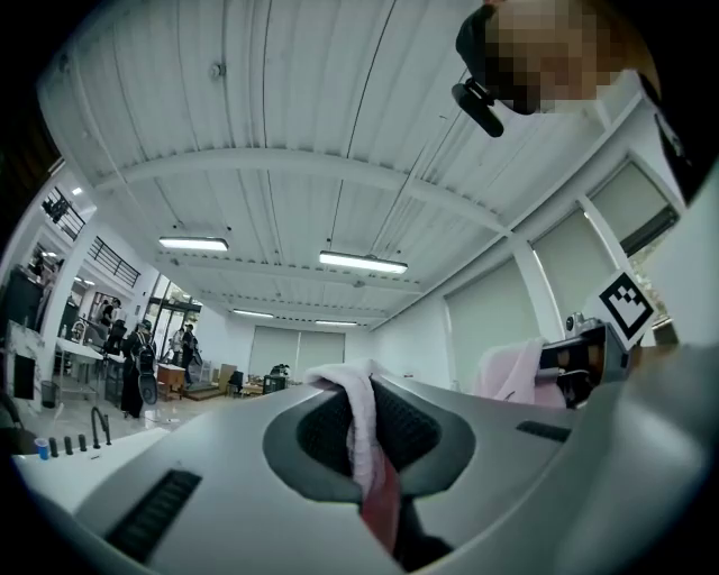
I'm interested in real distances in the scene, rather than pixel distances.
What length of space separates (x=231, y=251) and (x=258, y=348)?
3100 millimetres

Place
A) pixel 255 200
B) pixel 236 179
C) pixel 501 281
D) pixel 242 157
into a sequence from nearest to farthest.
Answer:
1. pixel 242 157
2. pixel 236 179
3. pixel 255 200
4. pixel 501 281

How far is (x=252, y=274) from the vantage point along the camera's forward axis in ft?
8.588

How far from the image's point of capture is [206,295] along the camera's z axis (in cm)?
369.0

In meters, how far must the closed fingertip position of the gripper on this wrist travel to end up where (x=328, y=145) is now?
1.710

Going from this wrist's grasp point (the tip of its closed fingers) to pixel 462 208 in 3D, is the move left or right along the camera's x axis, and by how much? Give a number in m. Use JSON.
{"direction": "right", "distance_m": 1.030}

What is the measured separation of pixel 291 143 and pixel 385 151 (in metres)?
0.825

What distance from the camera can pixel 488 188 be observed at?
1447 millimetres

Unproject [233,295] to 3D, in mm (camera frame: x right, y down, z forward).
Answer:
(-3504, 192, 3960)

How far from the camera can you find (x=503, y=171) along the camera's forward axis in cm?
123.0

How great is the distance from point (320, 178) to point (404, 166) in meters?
0.816

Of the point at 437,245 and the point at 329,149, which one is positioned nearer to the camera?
the point at 329,149

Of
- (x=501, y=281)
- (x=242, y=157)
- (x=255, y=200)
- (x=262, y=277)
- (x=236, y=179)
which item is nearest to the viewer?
(x=242, y=157)

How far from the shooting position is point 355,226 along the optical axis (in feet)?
6.766

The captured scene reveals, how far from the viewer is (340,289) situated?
12.071 feet

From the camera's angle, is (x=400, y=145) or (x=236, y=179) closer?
(x=400, y=145)

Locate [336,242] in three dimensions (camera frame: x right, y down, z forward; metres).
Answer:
(-0.365, -0.661, 2.325)

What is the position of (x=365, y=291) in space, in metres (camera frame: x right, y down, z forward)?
(0.073, 0.058, 3.771)

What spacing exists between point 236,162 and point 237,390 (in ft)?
19.028

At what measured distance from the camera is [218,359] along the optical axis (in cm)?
395.8

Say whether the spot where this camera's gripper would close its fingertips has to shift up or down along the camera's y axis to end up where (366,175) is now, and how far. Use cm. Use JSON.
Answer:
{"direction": "up", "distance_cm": 100.8}

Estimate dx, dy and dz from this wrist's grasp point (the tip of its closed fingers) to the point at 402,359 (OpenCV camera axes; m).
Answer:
(1.006, 1.740, 3.922)

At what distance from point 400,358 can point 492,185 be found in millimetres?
4042

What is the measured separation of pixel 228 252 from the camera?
2382mm

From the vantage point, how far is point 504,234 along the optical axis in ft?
5.785

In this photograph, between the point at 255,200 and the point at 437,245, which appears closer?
the point at 255,200

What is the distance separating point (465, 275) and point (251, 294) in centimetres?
483.0
